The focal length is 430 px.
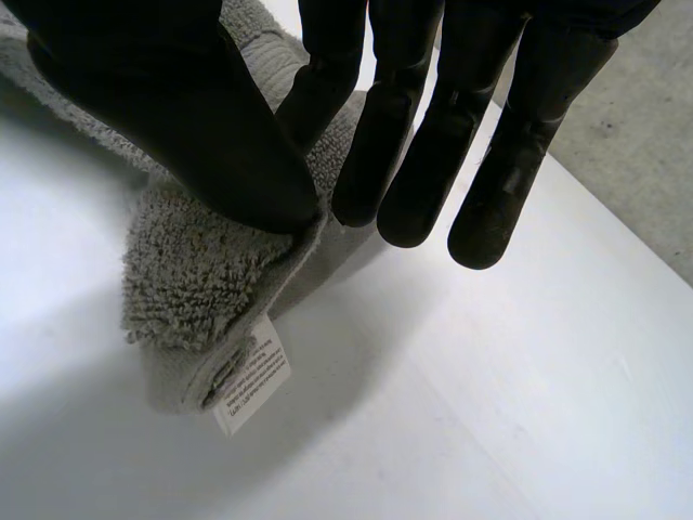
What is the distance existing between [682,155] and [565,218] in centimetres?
21.5

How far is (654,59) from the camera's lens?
1.760ft

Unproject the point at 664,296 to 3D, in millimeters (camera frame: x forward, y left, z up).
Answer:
(476, -362, -45)

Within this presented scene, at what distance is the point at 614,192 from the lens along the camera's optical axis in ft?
1.970

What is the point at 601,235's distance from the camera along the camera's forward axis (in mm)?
507

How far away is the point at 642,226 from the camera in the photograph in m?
0.591

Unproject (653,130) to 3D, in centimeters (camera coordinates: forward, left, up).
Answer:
(55.6, -40.9, 16.6)

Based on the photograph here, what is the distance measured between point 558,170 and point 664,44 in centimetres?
18.6

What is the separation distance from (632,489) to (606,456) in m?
0.018

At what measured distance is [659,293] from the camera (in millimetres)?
473

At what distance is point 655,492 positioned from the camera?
23.1 centimetres

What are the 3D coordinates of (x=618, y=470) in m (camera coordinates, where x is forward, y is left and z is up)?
(0.229, -0.150, -0.116)

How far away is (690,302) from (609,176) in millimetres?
197

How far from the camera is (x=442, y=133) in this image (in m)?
0.128

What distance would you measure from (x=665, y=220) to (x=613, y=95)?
0.183 meters

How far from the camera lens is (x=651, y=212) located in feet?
1.906

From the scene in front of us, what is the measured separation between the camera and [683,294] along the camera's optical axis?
1.714ft
